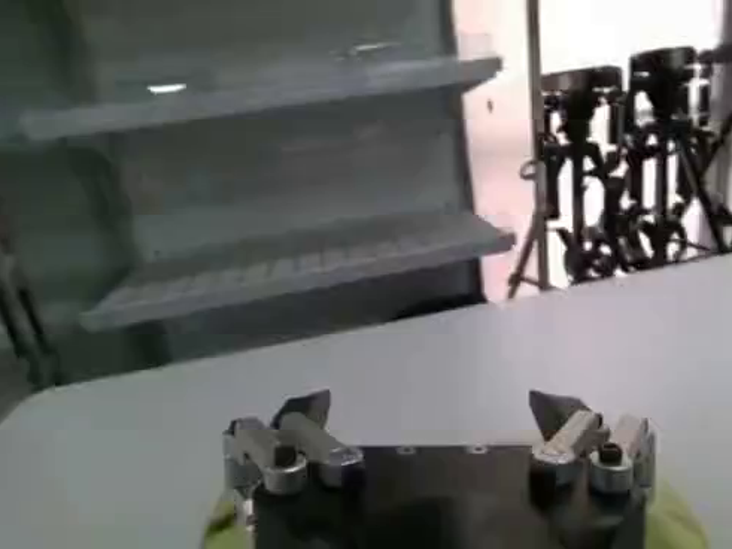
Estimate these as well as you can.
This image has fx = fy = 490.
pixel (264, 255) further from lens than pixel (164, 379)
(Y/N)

Y

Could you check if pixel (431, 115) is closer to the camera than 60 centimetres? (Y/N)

N

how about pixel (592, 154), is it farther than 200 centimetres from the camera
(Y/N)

N

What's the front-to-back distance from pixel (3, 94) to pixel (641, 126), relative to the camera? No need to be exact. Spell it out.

thirty-one centimetres

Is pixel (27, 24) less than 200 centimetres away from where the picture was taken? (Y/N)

Y

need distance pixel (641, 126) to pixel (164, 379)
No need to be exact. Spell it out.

one hundred twenty-nine centimetres

